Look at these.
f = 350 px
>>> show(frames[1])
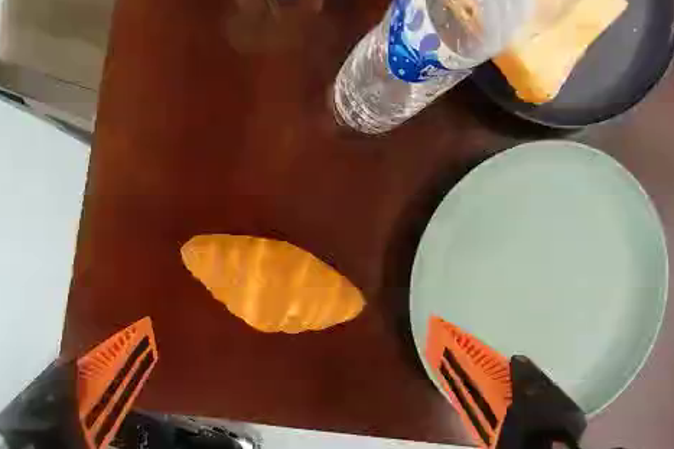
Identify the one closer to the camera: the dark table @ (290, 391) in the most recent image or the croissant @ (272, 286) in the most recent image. The croissant.
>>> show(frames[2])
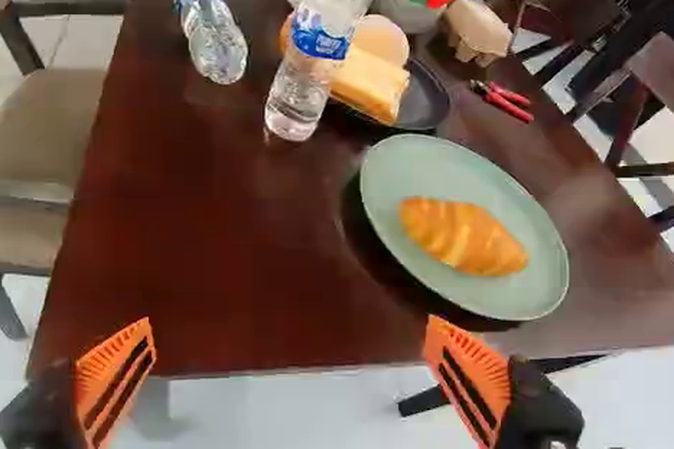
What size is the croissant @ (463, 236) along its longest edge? 13.5 centimetres.
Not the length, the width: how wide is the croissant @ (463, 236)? 6.9 centimetres.
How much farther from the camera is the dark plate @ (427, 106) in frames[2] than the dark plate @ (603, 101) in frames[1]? 22.2 centimetres.
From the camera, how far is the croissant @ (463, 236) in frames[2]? 33.5 centimetres.
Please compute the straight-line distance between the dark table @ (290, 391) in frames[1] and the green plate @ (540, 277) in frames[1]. 24.4 centimetres.
